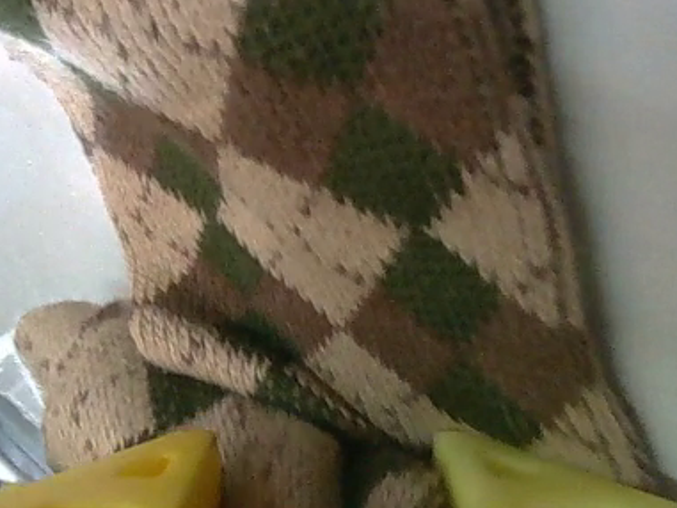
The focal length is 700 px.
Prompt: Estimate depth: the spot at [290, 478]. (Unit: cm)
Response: Maybe 9.1 cm.

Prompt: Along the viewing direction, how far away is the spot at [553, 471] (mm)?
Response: The camera is 80 mm from the spot at [553, 471].

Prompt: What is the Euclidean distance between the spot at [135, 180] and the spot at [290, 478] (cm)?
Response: It's about 4.6 cm.

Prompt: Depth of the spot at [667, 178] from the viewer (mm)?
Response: Estimated at 63 mm.

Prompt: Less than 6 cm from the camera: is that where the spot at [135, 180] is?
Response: no

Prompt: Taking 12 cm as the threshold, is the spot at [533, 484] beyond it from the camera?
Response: no

